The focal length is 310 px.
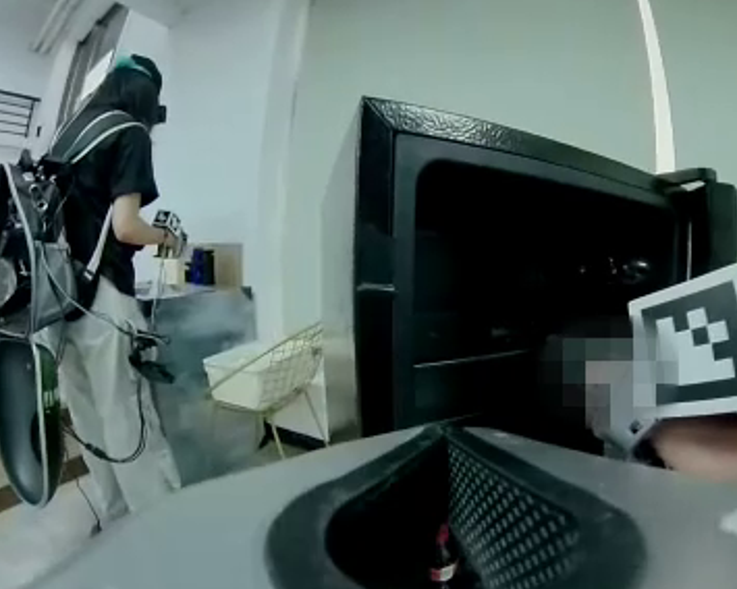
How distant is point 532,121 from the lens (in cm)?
103.3

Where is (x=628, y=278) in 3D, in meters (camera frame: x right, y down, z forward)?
(0.297, -0.015, 0.285)

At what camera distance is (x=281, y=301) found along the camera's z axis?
159.4cm

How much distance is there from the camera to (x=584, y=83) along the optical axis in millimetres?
911

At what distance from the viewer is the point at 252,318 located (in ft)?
4.756

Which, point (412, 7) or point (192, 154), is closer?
point (412, 7)

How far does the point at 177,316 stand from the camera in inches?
43.29

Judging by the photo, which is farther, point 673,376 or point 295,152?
point 295,152

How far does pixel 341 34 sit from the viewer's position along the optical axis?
1.344m

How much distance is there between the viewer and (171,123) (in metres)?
1.673

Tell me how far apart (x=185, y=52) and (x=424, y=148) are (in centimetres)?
239.3

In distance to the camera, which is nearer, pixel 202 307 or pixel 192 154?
pixel 202 307

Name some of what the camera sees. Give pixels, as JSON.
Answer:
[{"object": "backpack", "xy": [25, 251]}]

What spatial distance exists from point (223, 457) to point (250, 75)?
5.847 feet

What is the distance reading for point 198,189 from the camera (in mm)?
1577

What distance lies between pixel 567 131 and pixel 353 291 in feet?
4.239

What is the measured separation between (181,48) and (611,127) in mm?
2525

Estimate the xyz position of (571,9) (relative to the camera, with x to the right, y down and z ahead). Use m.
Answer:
(0.820, -1.258, 0.859)
